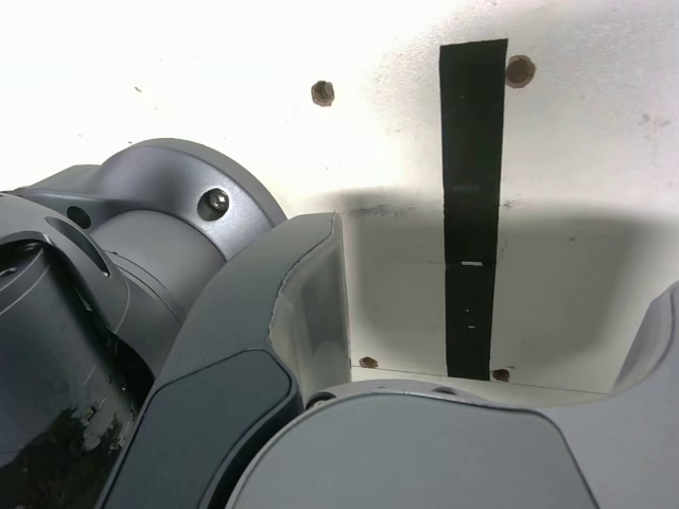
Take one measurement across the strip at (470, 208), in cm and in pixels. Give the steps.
Real size ≈ 2.0 cm
Opposite edges: (443, 207), (498, 210)
Size in the image = √((498 - 443)² + (210 - 207)²) = 55 px
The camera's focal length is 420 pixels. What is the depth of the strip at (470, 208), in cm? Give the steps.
Depth = focal length × real size / size in the image = 420 × 2.0 / 55 = 15.3 cm
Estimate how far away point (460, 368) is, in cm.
20.1
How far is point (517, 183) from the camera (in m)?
0.145
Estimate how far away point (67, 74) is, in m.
0.168
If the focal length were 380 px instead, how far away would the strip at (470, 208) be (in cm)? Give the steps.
Depth = focal length × real size / size in the image = 380 × 2.0 / 55 = 13.8 cm
